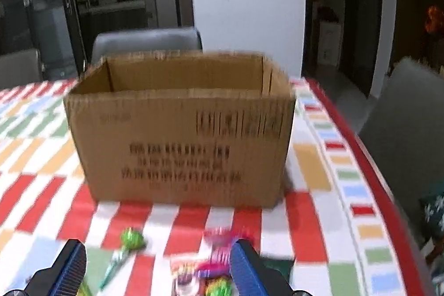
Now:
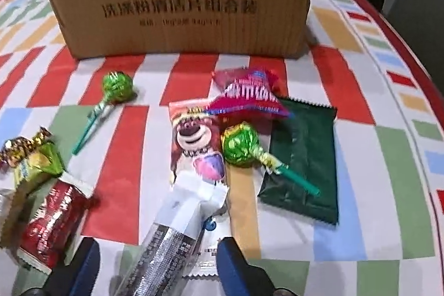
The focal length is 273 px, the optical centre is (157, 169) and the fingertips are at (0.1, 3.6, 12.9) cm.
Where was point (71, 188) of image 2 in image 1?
out of view
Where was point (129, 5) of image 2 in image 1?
[143, 172]
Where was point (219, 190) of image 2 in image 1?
out of view
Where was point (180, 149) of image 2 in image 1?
[177, 295]
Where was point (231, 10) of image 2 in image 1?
[221, 180]
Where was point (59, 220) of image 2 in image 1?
out of view
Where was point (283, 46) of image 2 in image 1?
[262, 201]
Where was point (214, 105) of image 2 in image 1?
[201, 267]
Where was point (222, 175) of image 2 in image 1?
out of view
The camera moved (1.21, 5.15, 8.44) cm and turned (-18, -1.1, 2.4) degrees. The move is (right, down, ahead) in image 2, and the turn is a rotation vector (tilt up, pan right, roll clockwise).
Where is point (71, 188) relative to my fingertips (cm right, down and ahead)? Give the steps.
In image 1: out of view, so can't triangulate
Depth ~ 16.0 cm
Right of the camera ~ -5.2 cm
Down from the camera ~ 1.1 cm
From the fingertips = (right, down, depth) - fingertips = (-5.2, 1.1, 16.0) - (0.1, 3.6, 12.9) = (-5.3, -2.5, 3.1) cm
If I closed now, would that point be between the fingertips? no
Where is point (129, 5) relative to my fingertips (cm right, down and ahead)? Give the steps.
In image 1: (143, 172)
Lens distortion: too large to triangulate
Depth ~ 20.5 cm
Right of the camera ~ -2.5 cm
Down from the camera ~ -14.3 cm
From the fingertips = (right, down, depth) - fingertips = (-2.5, -14.3, 20.5) - (0.1, 3.6, 12.9) = (-2.6, -17.9, 7.6) cm
If I closed now, would that point be between the fingertips? no
